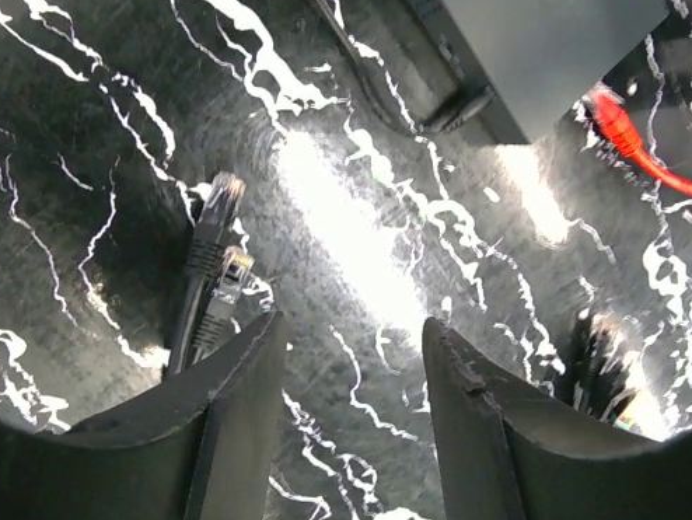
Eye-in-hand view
At what distance from the camera does the spot at pixel (51, 168) appear (centimeters)?
=> 21.0cm
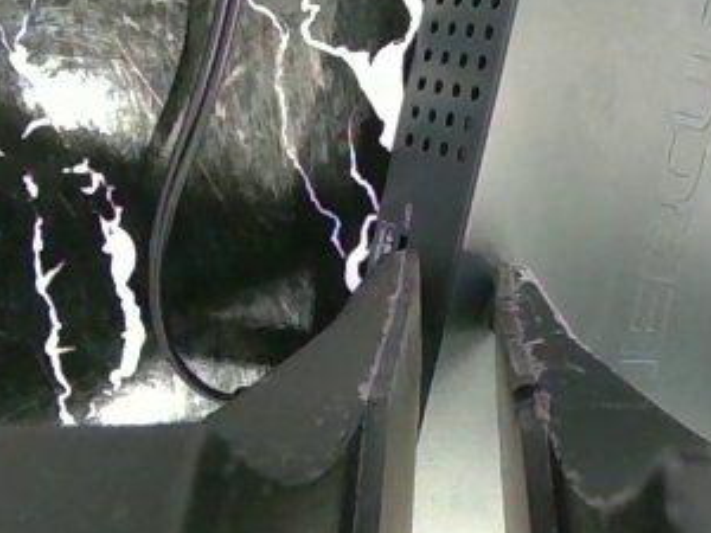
At what distance from the camera does the spot at pixel (624, 465) appear (centimeters)?
=> 7.2cm
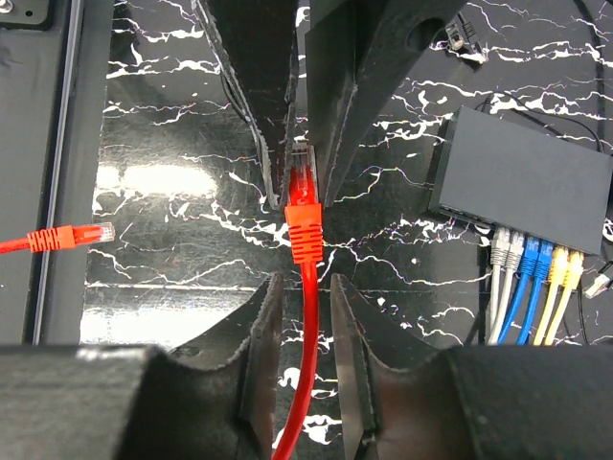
At what distance from the camera does the spot at pixel (18, 334) appear (centimeters)?
=> 30.5cm
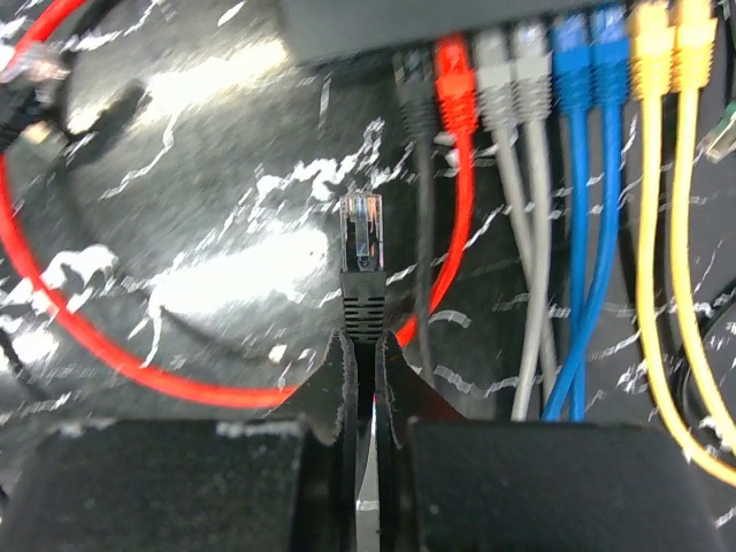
At what distance from the camera does the spot at pixel (641, 243) appear (centimeters)?
=> 19.0cm
